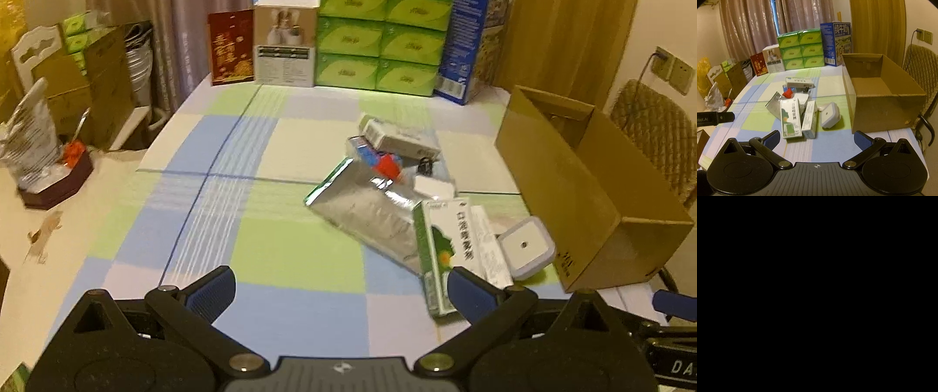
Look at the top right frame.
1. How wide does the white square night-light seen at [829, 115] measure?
74 mm
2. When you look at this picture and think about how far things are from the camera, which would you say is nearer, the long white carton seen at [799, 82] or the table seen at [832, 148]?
the table
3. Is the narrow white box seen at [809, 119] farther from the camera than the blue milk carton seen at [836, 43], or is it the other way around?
the blue milk carton
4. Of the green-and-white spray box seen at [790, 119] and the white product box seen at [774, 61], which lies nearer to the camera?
the green-and-white spray box
